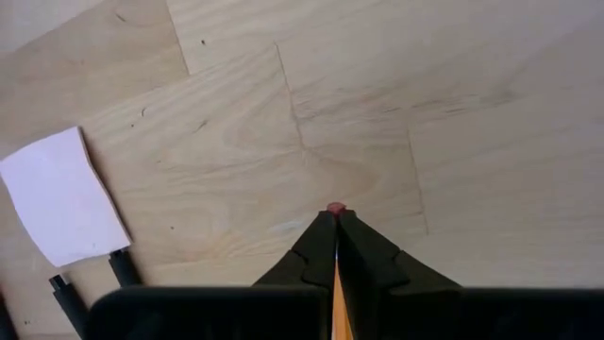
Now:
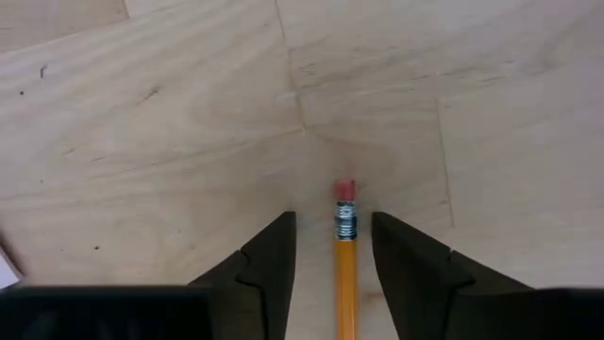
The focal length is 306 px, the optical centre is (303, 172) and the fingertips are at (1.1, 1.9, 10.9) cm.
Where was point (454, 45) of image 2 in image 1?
[419, 83]
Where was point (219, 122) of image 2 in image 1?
[245, 144]
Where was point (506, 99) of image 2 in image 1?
[468, 127]
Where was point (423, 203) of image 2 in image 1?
[401, 212]
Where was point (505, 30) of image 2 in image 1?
[463, 69]
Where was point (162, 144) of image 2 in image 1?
[209, 159]
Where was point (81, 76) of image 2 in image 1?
[163, 113]
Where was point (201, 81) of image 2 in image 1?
[233, 116]
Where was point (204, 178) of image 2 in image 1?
[236, 184]
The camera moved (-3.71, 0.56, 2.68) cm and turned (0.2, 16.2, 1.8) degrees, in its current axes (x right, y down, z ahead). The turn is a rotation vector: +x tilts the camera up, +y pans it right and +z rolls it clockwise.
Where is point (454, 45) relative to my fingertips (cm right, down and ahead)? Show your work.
In image 1: (419, 83)
Lens distortion: small
Without the rotation = (419, 83) rotated by (-0.2, -16.2, -1.8) degrees = (325, 87)
Shift in x = 325 − 454 = -129 px
Pixels from centre = 325 − 303 = 22 px
Depth = (focal length × move right − pixels from centre × move ahead) / shift = (306 × (-3.71) − 22 × 2.68) / (-129) = (-1135.26 − 58.96) / (-129) = -1194.22 / (-129) = 9.3 cm
Right of the camera = (x − centre x) × depth / focal length = (454 − 303) × 9.3 / 306 = 4.6 cm
Down from the camera = (y − centre y) × depth / focal length = (45 − 172) × 9.3 / 306 = -3.9 cm
Offset = (right, down, depth) − fingertips = (4.6, -3.9, 9.3) − (1.1, 1.9, 10.9) = (3.5, -5.8, -1.6) cm
Between the fingers? no
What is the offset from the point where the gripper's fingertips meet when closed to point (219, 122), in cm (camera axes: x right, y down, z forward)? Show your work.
In image 1: (245, 144)
Lens distortion: small
Without the rotation = (245, 144) rotated by (-0.2, -16.2, -1.8) degrees = (147, 146)
Shift in x = 147 − 219 = -72 px
Pixels from centre = 147 − 303 = -156 px
Depth = (focal length × move right − pixels from centre × move ahead) / shift = (306 × (-3.71) − (-156) × 2.68) / (-72) = (-1135.26 − (-418.08)) / (-72) = -717.18 / (-72) = 10.0 cm
Right of the camera = (x − centre x) × depth / focal length = (219 − 303) × 10.0 / 306 = -2.7 cm
Down from the camera = (y − centre y) × depth / focal length = (122 − 172) × 10.0 / 306 = -1.6 cm
Offset = (right, down, depth) − fingertips = (-2.7, -1.6, 10.0) − (1.1, 1.9, 10.9) = (-3.8, -3.5, -0.9) cm
Between the fingers? no
